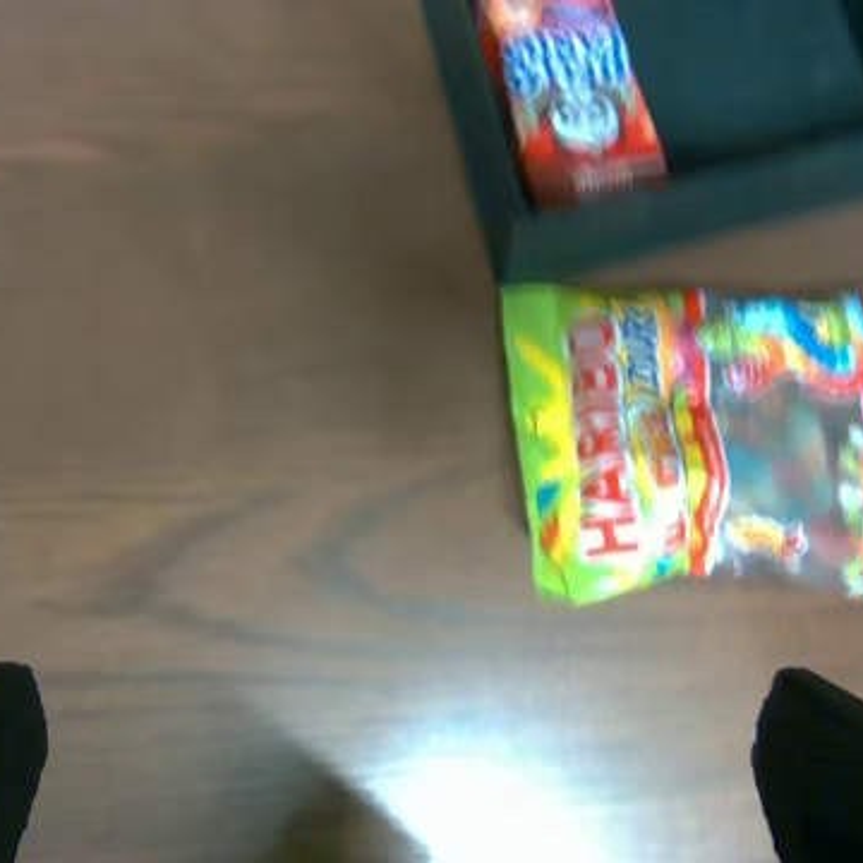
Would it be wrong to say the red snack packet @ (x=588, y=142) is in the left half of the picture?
yes
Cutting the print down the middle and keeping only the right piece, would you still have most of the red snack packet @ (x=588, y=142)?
yes
